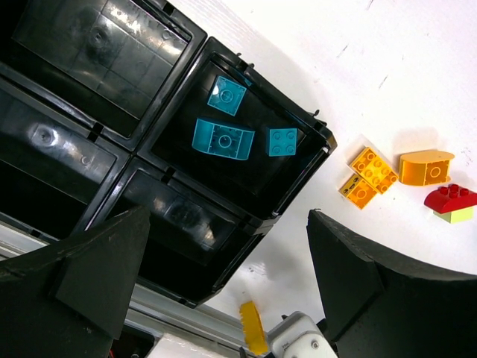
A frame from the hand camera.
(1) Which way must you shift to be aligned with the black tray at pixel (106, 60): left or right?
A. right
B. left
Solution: B.
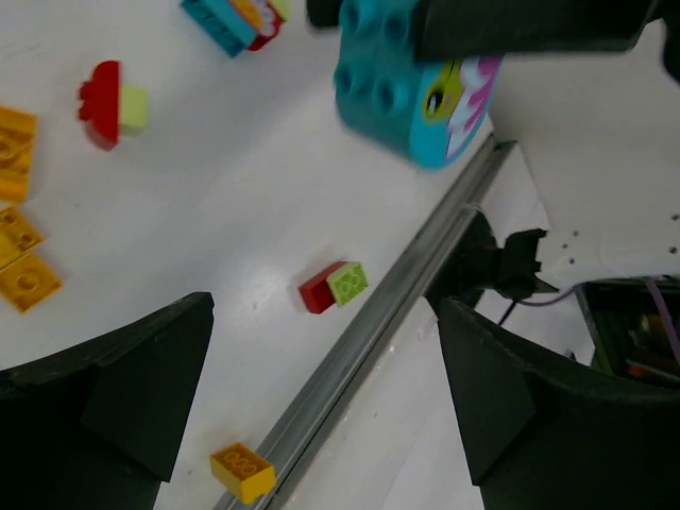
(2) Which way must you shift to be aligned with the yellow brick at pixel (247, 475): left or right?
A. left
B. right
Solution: A.
